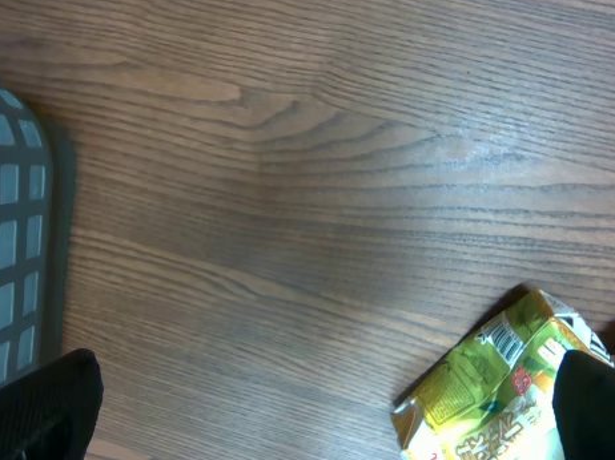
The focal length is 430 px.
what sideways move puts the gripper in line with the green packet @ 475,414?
right: 9.4cm
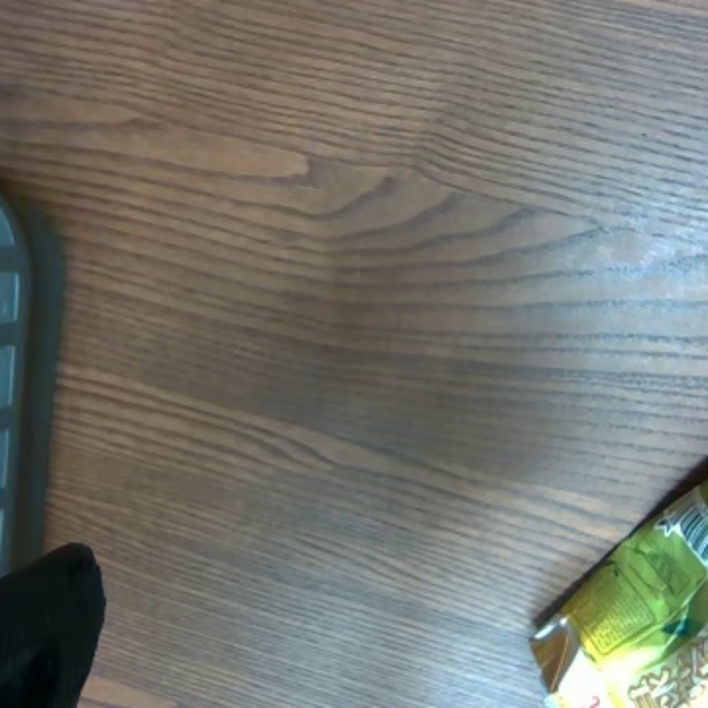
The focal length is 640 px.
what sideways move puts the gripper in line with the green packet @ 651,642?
right: 9.2cm
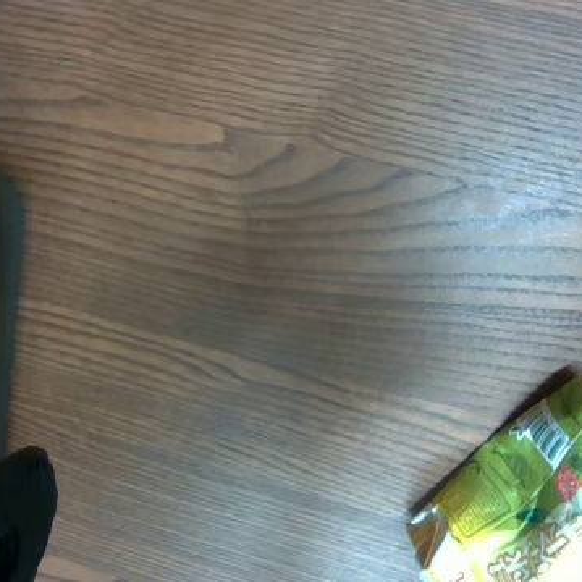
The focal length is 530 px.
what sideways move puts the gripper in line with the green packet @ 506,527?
right: 9.2cm
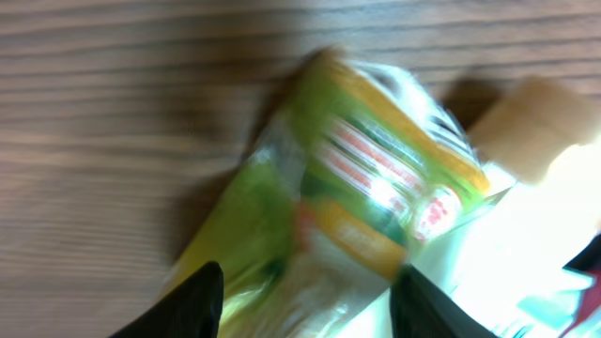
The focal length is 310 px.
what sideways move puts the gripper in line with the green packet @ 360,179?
right: 1.6cm
